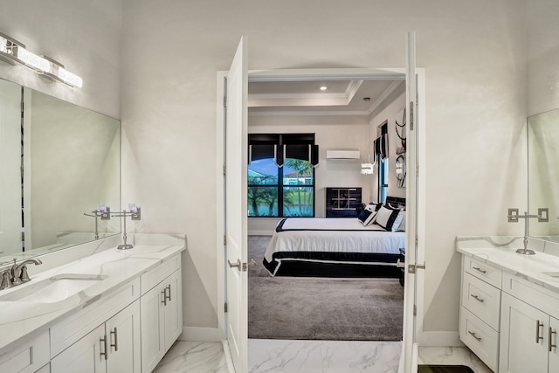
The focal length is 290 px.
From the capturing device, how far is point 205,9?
8.16 feet

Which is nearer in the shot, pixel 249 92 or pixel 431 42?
pixel 431 42

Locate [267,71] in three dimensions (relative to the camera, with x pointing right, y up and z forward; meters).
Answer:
(-0.10, 0.97, 2.44)

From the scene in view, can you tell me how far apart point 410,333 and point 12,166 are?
8.19 feet

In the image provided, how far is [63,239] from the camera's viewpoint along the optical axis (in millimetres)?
1977

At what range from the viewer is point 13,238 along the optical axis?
1629mm

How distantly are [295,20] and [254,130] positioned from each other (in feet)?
16.3

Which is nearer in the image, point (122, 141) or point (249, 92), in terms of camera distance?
point (122, 141)

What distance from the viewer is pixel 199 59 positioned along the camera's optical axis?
251 centimetres

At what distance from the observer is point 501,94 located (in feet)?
7.97

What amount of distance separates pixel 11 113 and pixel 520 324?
3.30 meters

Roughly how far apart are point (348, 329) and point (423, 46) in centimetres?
263

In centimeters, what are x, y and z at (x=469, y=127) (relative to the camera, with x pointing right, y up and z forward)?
(160, 49, 243)

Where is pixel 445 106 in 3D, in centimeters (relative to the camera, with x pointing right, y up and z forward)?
(140, 67, 243)

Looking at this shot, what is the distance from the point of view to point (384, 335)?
8.80 ft

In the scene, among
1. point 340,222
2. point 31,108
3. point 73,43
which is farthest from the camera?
point 340,222

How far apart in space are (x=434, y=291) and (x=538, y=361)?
808mm

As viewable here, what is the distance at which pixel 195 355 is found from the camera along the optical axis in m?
2.35

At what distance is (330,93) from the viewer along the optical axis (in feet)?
20.1

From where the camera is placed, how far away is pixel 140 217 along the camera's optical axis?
2.51 metres

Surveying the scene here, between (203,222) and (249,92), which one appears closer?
(203,222)

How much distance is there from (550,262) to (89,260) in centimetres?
325

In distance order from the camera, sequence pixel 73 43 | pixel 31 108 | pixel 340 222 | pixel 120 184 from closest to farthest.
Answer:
pixel 31 108 < pixel 73 43 < pixel 120 184 < pixel 340 222
